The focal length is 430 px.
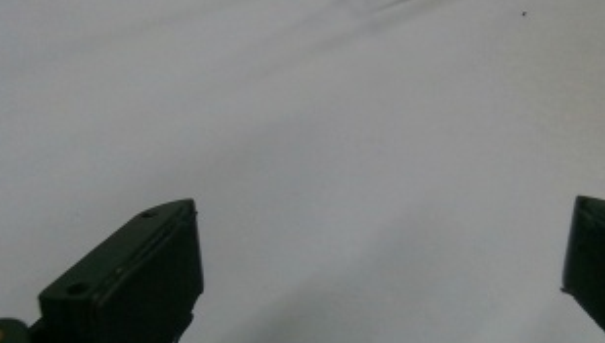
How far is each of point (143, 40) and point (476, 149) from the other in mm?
171

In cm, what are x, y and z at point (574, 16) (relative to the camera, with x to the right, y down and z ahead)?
(17.2, -9.8, 25.8)

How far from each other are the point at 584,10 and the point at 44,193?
12.40 inches

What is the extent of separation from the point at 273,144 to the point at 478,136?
0.307ft

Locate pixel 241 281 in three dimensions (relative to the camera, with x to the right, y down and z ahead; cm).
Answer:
(-2.0, 3.7, 14.4)

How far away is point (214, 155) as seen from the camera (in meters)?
0.18

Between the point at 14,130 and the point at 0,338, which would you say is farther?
the point at 14,130

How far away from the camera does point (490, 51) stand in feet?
0.76

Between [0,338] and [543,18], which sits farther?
[543,18]

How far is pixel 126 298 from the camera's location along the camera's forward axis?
6.9 centimetres

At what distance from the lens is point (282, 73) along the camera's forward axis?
212mm

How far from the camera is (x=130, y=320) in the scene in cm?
7.0

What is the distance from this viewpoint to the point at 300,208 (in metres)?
0.16

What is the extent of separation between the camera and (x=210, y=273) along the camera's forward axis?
14.6 cm

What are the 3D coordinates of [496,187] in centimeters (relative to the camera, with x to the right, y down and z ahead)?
(8.1, 0.7, 17.2)

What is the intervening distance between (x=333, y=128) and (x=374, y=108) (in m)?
0.02

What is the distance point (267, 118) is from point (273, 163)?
0.085ft

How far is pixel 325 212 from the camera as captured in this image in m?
0.16

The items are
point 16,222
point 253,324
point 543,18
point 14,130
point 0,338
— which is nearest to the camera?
point 0,338

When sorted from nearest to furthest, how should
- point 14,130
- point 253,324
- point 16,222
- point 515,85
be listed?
point 253,324 → point 16,222 → point 14,130 → point 515,85

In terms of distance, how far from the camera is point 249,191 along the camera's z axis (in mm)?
167

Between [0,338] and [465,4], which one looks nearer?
[0,338]
